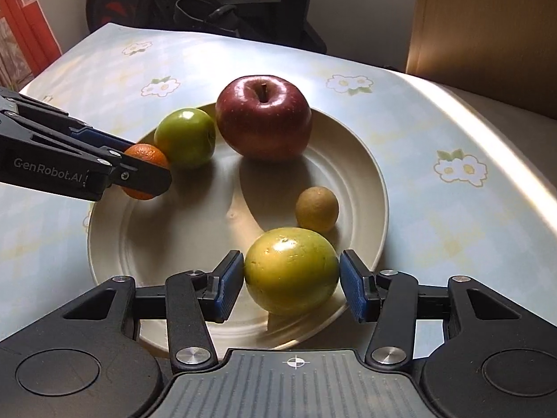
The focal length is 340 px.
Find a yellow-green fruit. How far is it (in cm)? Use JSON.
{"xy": [292, 271], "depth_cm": 12.3}
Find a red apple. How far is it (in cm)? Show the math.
Pixel: (264, 117)
Edge pixels: (215, 118), (311, 118)
Span in pixels = 311 − 215 = 96 px
Actual span ≈ 6.4 cm
Depth = focal length × actual span ÷ span in pixels = 340 × 6.4 ÷ 96 = 22.7 cm
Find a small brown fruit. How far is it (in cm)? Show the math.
Pixel: (317, 210)
Edge pixels: (296, 201), (338, 216)
Span in pixels = √((338 − 296)² + (216 − 201)²) = 45 px
Actual span ≈ 2.6 cm
Depth = focal length × actual span ÷ span in pixels = 340 × 2.6 ÷ 45 = 19.6 cm
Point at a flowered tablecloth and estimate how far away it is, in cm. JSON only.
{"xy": [419, 118], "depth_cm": 27.7}
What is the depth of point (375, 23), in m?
0.902
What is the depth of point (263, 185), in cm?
23.7
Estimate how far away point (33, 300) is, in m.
0.189
